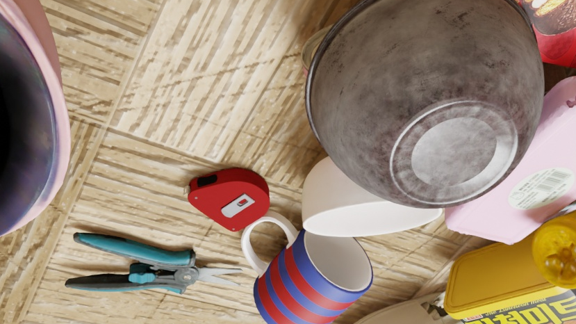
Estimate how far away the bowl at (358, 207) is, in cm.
48.4
